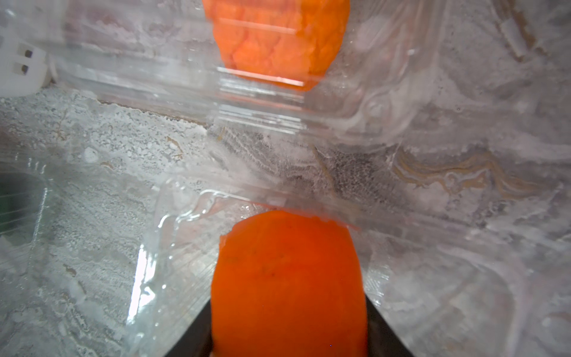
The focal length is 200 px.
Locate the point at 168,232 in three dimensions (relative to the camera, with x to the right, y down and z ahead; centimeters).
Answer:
(-8.0, 3.7, 13.7)

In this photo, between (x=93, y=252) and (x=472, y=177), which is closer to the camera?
(x=472, y=177)

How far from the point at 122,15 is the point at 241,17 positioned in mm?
111

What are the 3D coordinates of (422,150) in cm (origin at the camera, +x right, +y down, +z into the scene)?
(7.9, -1.3, 11.5)

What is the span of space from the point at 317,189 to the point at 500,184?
0.102m

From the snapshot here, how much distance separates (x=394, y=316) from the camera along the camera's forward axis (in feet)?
0.408

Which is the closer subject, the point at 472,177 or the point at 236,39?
the point at 236,39

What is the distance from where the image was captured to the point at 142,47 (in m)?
0.128

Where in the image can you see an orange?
[287, 278]

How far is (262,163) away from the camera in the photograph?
0.126m

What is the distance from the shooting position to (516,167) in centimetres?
11.1

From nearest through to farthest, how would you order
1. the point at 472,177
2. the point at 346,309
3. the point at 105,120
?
the point at 346,309
the point at 472,177
the point at 105,120

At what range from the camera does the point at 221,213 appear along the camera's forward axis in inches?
5.18

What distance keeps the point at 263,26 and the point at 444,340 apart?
18.6 centimetres

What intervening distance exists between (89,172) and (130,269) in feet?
0.229

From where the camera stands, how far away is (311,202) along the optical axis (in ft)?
0.409

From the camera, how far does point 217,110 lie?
126 millimetres

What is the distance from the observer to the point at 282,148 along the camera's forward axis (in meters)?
0.124
